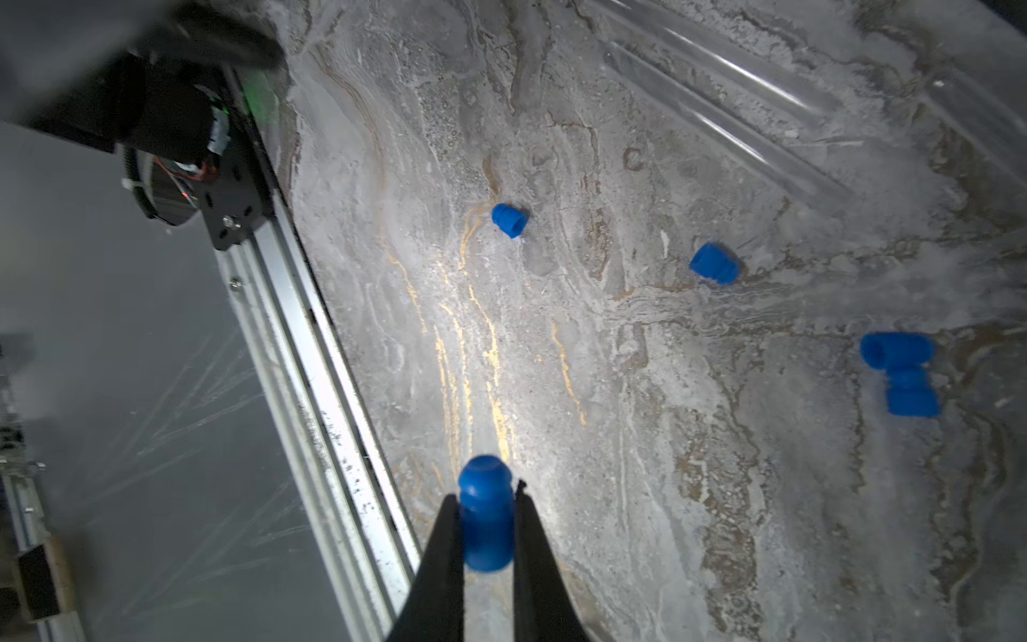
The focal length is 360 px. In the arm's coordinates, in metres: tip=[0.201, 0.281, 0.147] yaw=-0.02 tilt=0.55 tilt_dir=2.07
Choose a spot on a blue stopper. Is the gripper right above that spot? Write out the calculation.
Blue stopper: pixel (485, 514)
Spot straight below the gripper: (500, 519)
Gap right in the image: about -0.001 m
Gap up in the image: about 0.005 m
Image right, in the arm's axes = (cos(yaw), sin(yaw)) = (cos(-0.02), sin(-0.02)) = (1.000, -0.020)
Image up, in the arm's axes = (-sin(yaw), cos(yaw)) = (0.020, 1.000)
Move = gap right * image right + gap up * image up = -0.001 * (1.000, -0.020) + 0.005 * (0.020, 1.000) = (-0.001, 0.005) m
Target = tip + move = (0.201, 0.281) + (-0.001, 0.005) = (0.200, 0.286) m
Distance to move = sqrt((-0.001)^2 + 0.005^2) = 0.005 m
Lined up (within 0.02 m)? 0.005 < 0.02, so yes
